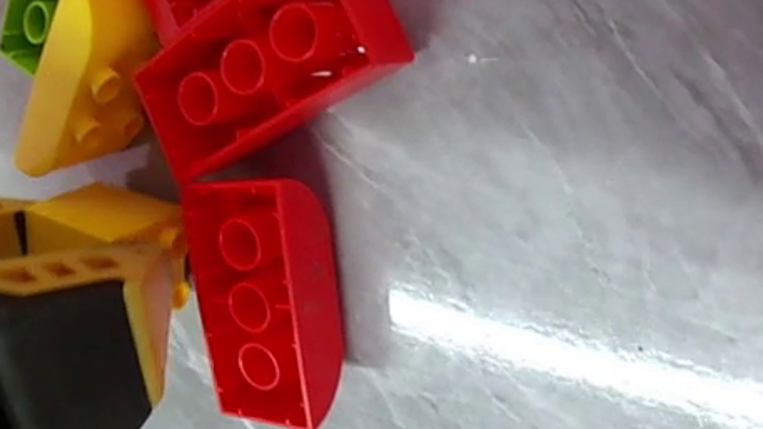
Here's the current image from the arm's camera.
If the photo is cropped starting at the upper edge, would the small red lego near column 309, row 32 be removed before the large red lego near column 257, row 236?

yes

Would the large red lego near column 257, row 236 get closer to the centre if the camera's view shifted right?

no

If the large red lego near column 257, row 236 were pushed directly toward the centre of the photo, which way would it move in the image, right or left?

right

